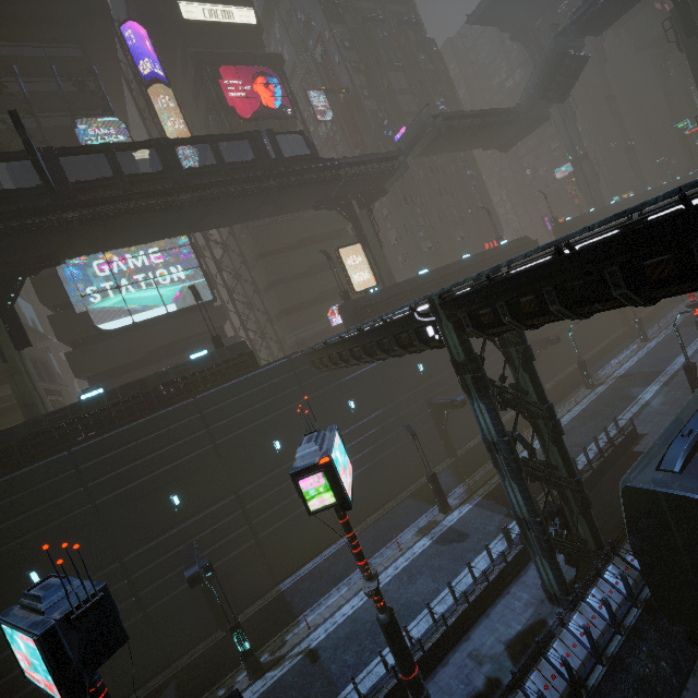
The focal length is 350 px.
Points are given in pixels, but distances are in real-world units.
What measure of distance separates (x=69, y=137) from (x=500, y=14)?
5078 cm

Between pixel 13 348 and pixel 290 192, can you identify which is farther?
pixel 290 192

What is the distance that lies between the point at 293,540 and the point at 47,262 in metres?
22.0

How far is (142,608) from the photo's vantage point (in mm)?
17531

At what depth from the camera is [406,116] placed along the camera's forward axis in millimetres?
43500

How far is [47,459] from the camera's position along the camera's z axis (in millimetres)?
16516

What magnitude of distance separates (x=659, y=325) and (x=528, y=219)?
165 ft

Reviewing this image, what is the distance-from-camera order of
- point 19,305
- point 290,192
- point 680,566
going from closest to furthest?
point 680,566 < point 290,192 < point 19,305

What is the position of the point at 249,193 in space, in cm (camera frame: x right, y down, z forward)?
(-682, -1062, 2386)

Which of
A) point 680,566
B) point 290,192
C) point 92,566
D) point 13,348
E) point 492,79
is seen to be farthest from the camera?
point 492,79

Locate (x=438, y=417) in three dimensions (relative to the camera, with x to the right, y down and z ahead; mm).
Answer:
(6687, 5066, 25938)

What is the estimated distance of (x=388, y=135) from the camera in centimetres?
4147

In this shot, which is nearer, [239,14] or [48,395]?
[48,395]

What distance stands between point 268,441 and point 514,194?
255 feet

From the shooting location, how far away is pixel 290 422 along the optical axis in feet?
72.3

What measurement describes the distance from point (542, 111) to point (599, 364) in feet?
95.9

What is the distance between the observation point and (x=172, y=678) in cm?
1662

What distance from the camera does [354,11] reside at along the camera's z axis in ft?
145

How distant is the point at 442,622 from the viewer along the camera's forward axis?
1380 cm

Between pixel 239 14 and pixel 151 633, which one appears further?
pixel 239 14

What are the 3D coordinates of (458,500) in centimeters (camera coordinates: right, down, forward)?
(664, 916, 2116)

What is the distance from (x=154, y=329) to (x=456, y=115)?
33.8 m

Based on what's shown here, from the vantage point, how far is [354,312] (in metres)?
25.5
